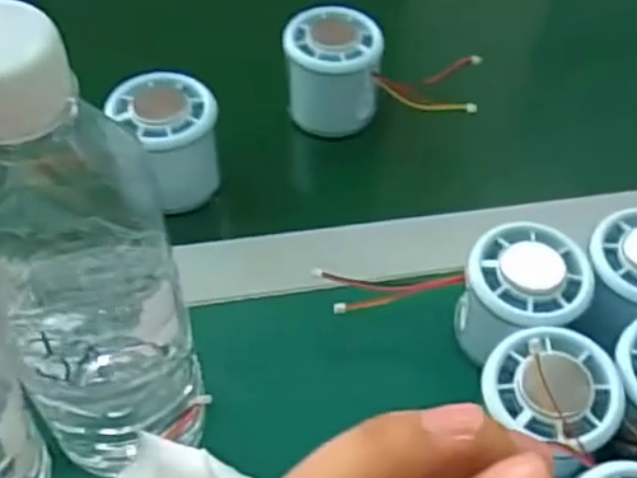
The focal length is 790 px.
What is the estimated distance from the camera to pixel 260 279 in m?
0.371

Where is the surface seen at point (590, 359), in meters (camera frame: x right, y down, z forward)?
(0.116, 0.051, 0.330)

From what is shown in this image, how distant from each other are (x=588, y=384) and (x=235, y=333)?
15.9 cm

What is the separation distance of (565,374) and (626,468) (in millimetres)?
45

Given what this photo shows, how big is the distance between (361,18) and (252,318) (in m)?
0.207

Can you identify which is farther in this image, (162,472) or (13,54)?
(162,472)

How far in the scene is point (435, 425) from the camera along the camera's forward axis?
0.534ft

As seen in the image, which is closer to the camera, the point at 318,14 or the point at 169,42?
the point at 318,14

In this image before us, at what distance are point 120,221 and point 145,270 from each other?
19 millimetres

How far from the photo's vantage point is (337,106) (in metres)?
0.476

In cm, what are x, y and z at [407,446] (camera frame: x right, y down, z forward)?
(1.8, 4.3, 16.0)

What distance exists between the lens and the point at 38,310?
24.0 centimetres

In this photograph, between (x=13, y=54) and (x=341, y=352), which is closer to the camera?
(x=13, y=54)

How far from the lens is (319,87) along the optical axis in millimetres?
468

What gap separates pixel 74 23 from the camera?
685 mm

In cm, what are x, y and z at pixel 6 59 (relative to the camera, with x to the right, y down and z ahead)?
(-7.3, -4.2, 19.0)

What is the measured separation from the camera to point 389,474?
0.159 meters

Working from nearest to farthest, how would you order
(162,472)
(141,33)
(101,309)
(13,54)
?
(13,54), (101,309), (162,472), (141,33)

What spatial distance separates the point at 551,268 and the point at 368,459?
0.224 metres

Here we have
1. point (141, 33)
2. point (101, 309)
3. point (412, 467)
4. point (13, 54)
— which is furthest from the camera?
point (141, 33)

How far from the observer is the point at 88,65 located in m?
0.702

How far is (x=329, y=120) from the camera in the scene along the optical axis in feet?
1.590

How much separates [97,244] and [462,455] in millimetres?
128
